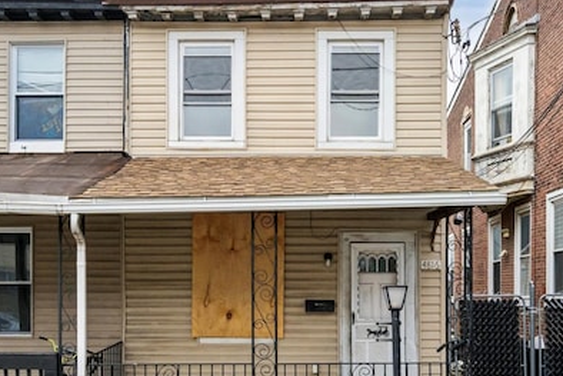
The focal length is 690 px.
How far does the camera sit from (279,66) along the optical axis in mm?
9620

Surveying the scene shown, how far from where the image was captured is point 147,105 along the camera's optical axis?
9644 mm

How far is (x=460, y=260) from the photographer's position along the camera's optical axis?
19.2m

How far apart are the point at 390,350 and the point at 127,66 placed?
5.28 m

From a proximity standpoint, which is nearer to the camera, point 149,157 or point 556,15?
point 149,157

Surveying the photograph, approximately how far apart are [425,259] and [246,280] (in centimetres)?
244

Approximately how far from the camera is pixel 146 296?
9.45 meters

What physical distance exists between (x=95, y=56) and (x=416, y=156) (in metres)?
4.65

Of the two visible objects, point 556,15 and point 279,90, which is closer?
point 279,90

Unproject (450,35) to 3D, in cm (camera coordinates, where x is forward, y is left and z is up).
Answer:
(959, -234, 211)

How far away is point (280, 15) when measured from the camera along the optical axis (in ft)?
31.0

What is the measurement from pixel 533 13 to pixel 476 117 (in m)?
2.37

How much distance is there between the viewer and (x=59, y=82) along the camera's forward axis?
9.76 metres

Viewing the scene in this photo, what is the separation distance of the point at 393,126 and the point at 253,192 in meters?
2.81

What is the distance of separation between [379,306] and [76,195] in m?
4.26

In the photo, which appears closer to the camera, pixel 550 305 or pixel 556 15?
pixel 550 305

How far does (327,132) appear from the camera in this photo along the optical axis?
378 inches

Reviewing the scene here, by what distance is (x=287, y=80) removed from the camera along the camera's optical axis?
9.62m

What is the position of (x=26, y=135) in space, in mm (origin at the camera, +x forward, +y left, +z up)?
(9788, 3578, 741)

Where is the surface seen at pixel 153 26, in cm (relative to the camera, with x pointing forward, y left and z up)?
(962, 176, 222)

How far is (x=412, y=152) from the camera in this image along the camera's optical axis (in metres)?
9.51
